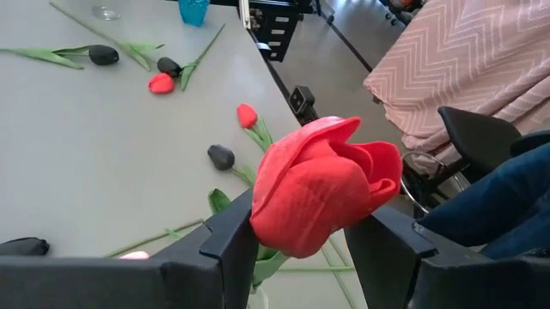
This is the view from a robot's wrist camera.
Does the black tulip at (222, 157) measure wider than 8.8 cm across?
nope

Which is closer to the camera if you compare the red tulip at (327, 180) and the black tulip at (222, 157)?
I'd say the red tulip.

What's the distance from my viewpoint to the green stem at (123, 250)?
33.8 cm or so.

